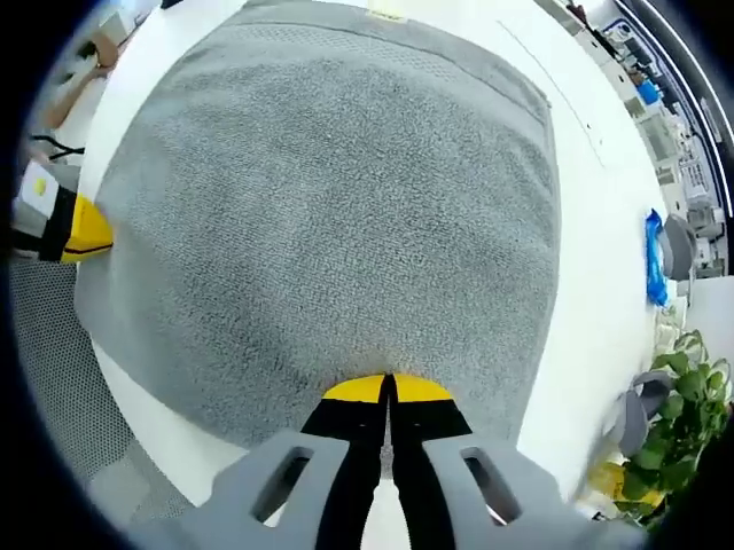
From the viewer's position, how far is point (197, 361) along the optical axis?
9.3 centimetres

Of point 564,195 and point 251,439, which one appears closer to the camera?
point 251,439

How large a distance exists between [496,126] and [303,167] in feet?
0.47

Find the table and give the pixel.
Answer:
(596, 288)

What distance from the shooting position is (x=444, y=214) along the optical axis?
127 millimetres

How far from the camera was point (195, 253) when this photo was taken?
3.90 inches

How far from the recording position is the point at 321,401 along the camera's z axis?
7.9 cm

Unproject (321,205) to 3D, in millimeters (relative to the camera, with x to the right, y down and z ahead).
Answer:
(-29, -30, 114)

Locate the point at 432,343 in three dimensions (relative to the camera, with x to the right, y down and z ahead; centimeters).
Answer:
(2.7, 4.0, 12.0)

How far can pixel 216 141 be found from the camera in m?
0.10

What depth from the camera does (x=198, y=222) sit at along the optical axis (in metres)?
0.10

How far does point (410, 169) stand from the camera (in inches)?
4.94

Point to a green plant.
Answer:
[677,401]

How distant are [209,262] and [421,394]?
0.12m

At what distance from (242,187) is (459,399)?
0.17 meters

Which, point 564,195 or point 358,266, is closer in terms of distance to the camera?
point 358,266

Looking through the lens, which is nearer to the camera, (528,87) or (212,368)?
(212,368)

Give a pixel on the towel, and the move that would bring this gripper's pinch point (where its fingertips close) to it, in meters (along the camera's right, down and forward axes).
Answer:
(333, 195), offset (-0.035, -0.091, -0.012)

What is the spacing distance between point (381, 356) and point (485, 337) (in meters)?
0.06

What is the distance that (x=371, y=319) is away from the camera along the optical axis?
113mm
